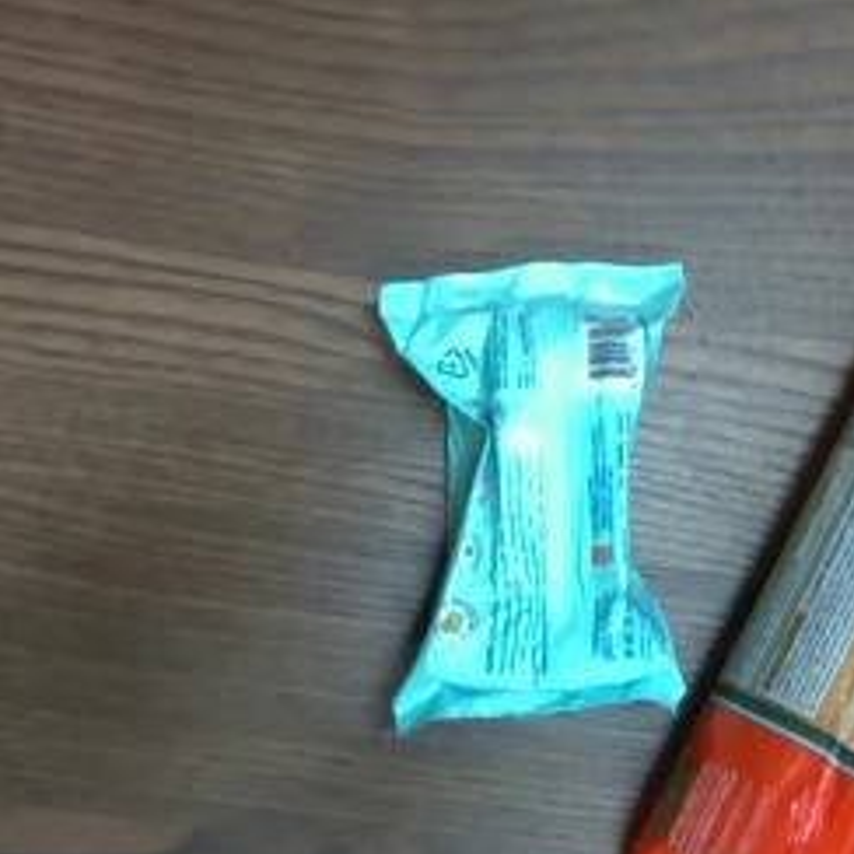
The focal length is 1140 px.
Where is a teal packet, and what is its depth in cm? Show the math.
Location: (533, 341)
Edge pixels: (530, 264), (546, 711)
Size in the image = √((546 - 530)² + (711 - 264)²) = 447 px
Physical size ≈ 12.4 cm
Depth = focal length · physical size / size in the image = 1140 · 12.4 / 447 = 31.6 cm
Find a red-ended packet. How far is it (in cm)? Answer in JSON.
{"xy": [813, 810], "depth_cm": 29.7}
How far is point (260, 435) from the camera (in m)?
0.326
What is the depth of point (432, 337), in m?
0.309
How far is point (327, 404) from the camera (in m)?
0.328
